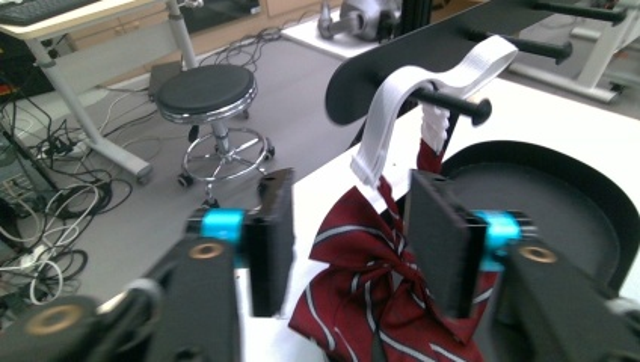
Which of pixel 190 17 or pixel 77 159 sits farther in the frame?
pixel 190 17

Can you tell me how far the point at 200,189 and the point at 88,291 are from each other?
48.3cm

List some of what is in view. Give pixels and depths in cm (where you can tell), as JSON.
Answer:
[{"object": "tie", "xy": [363, 278]}, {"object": "black rack", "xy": [455, 106], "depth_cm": 10.5}]

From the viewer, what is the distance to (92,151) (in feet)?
4.956

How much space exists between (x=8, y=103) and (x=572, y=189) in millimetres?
2533

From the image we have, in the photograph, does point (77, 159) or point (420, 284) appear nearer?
point (420, 284)

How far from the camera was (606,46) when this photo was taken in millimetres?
1484

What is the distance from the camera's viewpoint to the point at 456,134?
1.346 ft

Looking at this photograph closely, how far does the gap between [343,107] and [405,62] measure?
3.4 centimetres

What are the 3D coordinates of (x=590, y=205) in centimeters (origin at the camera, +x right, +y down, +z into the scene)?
(25.0, 2.3, 30.0)

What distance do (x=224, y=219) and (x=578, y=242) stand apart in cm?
31.8

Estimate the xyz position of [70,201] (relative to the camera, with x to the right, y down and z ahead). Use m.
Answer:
(-0.972, 0.079, 1.263)

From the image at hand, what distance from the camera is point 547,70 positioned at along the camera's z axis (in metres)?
1.814

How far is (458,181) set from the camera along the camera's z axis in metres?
0.339

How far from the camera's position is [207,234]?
0.079 meters

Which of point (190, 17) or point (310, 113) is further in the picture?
point (190, 17)

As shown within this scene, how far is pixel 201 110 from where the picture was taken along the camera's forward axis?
932mm

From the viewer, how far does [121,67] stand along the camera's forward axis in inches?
56.76
